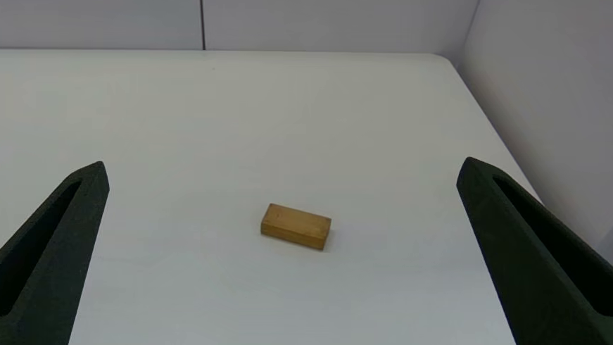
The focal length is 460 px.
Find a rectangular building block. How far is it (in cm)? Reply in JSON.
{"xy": [299, 227], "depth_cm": 37.0}
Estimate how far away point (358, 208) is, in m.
0.412
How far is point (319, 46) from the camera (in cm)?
65.6
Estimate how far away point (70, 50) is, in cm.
67.3
